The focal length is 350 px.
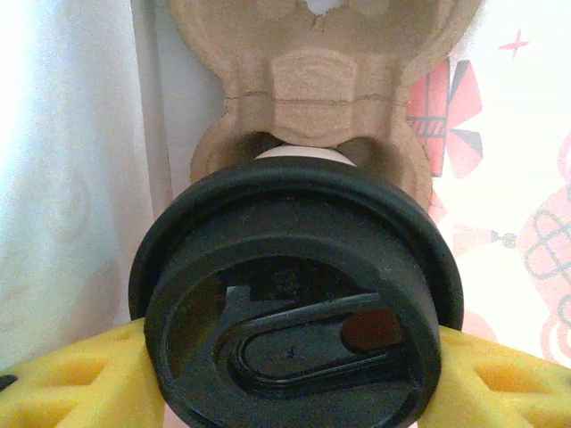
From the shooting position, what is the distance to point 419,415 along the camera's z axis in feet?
0.272

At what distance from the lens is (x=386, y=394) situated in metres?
0.078

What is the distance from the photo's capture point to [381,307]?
6.8 centimetres

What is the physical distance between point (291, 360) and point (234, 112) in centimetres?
7.8

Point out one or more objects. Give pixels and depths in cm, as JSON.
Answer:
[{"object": "brown pulp tray", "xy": [311, 80], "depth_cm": 10.7}, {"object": "coffee", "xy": [294, 294], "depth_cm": 7.2}]

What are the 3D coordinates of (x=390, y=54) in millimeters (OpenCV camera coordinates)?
(33, -49, 107)

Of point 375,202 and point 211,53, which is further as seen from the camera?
point 211,53

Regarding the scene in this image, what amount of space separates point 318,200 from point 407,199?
0.82 inches

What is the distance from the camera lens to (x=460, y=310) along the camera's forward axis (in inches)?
3.44

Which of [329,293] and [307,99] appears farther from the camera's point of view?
[307,99]

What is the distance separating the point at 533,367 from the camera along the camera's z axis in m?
0.067

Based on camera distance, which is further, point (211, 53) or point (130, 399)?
point (211, 53)

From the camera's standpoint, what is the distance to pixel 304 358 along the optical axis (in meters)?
0.080

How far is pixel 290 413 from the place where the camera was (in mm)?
83

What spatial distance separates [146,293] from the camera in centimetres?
8.8

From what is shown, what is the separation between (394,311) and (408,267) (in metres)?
0.010

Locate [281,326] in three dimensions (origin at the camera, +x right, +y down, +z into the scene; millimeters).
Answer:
(-1, 24, 74)
